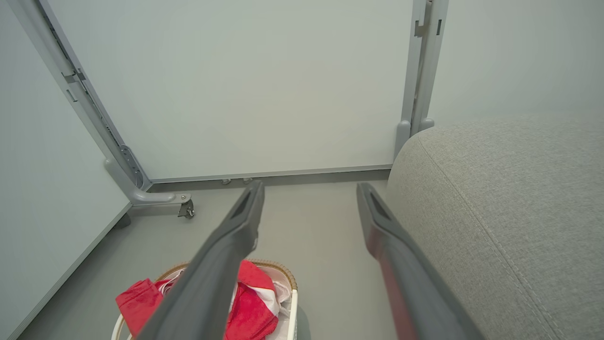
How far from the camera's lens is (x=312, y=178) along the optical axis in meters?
0.92

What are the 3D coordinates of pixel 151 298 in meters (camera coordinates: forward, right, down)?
(0.392, -0.260, 0.223)

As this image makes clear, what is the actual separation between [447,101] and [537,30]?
258 millimetres

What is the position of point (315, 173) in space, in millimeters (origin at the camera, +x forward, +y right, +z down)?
(846, 52, 15)

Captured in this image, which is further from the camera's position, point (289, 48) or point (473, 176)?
point (289, 48)

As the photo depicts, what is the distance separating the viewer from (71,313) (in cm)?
57.2

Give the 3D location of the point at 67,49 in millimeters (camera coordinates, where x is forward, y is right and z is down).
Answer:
(629, -676, -346)

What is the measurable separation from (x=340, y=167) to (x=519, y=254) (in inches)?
24.23

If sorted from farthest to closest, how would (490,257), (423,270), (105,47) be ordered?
1. (105,47)
2. (490,257)
3. (423,270)

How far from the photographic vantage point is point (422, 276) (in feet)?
0.21

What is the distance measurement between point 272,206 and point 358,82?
486mm

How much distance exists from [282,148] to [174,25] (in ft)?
1.50

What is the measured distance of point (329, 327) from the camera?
48.3 centimetres

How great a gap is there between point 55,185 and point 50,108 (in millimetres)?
199

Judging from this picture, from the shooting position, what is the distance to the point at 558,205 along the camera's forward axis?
234 millimetres

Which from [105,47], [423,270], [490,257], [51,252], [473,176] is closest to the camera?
[423,270]

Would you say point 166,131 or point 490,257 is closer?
point 490,257

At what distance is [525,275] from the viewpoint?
8.10 inches

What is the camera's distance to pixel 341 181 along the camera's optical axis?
878 millimetres

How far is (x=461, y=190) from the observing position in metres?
0.31

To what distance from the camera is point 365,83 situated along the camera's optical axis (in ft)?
2.16

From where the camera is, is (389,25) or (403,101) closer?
(389,25)

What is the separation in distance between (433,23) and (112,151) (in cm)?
105.5
